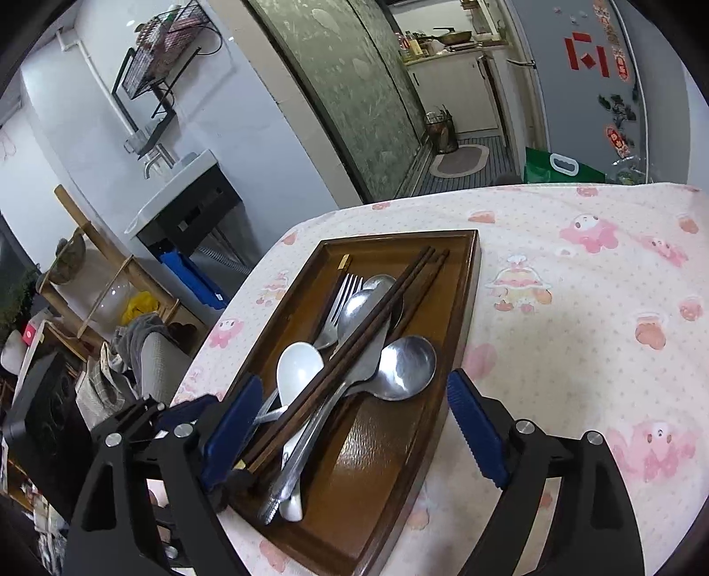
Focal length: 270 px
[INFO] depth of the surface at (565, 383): 12.9 cm
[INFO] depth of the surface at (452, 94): 148.2 cm
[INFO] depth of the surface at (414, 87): 156.2 cm
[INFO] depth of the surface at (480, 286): 21.1 cm
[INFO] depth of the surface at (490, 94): 128.7 cm
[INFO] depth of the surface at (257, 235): 111.6 cm
